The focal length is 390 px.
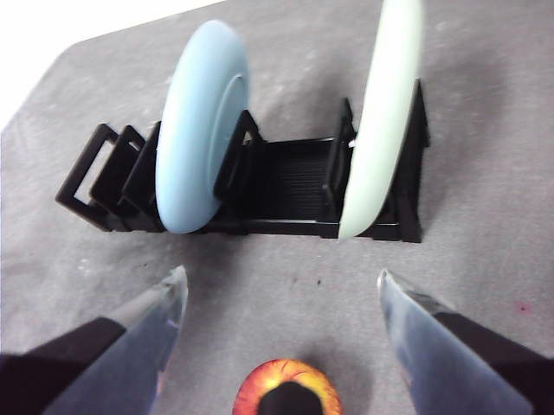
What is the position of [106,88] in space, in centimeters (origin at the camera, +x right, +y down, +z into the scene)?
(-33.4, -22.2, 73.7)

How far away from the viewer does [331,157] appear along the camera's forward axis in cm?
33.6

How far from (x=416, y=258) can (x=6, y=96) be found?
970 mm

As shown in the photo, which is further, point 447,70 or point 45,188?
point 45,188

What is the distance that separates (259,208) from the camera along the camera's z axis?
0.419 m

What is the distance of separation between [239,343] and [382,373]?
129 mm

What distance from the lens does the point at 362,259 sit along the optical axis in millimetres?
353

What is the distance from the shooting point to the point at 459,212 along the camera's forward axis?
13.38 inches

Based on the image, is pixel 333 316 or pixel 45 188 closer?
pixel 333 316

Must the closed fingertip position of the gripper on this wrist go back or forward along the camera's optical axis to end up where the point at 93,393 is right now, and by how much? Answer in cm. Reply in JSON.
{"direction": "back", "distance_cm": 5.6}

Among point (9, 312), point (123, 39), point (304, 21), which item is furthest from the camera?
point (123, 39)

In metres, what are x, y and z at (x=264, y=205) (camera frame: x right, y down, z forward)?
(-0.021, -0.001, 0.422)

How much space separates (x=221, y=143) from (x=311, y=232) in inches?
4.76

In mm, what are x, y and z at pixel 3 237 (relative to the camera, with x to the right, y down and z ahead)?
(-439, 49, 612)

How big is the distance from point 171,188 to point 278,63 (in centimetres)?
33.2

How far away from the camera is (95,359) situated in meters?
0.078

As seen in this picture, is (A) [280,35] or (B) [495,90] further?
(A) [280,35]

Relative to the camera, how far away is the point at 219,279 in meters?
0.404

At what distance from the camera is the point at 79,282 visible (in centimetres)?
48.7

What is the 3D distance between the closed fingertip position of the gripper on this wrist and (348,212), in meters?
0.127

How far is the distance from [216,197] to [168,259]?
12.3 cm

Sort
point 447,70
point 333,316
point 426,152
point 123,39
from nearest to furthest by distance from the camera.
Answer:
point 333,316, point 426,152, point 447,70, point 123,39

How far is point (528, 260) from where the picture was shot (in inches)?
11.74

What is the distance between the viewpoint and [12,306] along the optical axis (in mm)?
513

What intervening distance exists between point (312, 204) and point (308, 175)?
42 mm

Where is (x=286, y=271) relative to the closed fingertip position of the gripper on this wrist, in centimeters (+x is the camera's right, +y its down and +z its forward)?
(0.3, 3.8, 24.4)

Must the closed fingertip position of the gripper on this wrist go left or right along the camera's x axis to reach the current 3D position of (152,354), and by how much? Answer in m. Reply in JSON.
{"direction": "left", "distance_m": 0.035}
